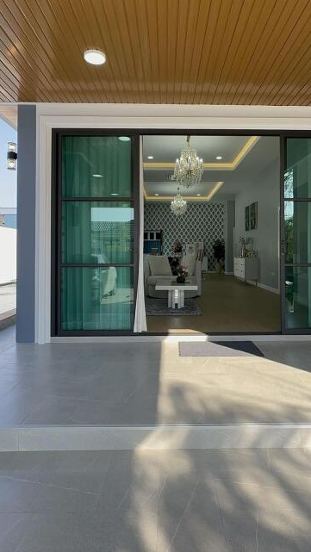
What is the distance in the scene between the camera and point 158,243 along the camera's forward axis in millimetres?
14470

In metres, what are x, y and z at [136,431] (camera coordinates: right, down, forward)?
(-0.11, 0.93, 2.40)

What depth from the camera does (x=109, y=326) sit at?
14.9ft

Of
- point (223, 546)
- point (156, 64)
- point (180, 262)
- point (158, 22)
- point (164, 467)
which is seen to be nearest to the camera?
point (223, 546)

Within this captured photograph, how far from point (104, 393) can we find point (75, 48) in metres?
2.71

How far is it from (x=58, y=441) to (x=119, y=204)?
2.76m

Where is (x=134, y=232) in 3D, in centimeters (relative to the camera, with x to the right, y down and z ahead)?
(-24, -51, 447)

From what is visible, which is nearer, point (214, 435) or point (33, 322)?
point (214, 435)

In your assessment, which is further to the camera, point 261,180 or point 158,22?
point 261,180

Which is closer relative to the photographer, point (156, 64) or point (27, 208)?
point (156, 64)

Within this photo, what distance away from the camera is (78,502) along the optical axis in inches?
75.3

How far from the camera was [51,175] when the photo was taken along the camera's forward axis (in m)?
4.36

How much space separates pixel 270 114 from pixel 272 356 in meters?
2.65

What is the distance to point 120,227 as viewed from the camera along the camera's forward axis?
4519mm

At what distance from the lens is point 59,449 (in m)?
2.43

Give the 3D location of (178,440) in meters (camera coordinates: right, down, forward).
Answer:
(0.14, 0.97, 2.38)

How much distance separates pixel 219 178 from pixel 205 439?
8954 millimetres

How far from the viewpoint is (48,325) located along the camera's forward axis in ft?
14.5

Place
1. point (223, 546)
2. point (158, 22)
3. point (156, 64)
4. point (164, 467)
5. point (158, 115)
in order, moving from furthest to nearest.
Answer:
1. point (158, 115)
2. point (156, 64)
3. point (158, 22)
4. point (164, 467)
5. point (223, 546)

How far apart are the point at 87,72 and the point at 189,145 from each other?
4.24 meters

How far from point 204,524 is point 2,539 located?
845mm

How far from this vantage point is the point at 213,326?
4.95m

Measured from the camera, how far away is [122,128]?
14.1ft
